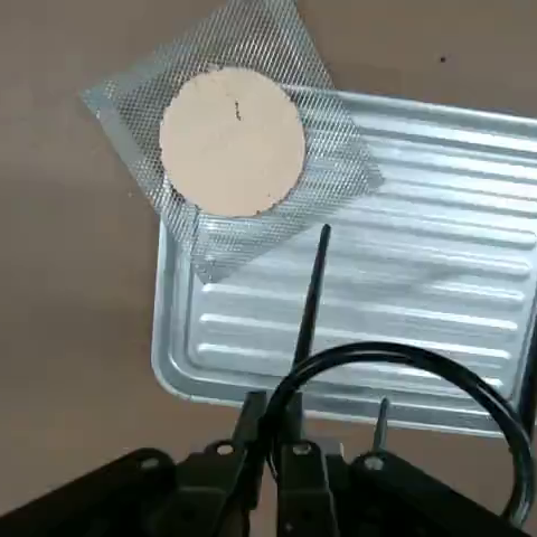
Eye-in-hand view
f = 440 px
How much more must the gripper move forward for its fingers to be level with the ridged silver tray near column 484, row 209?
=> 4.8in
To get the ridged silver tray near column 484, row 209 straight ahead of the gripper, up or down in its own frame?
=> Up
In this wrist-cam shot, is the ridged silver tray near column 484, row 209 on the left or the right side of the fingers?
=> Right
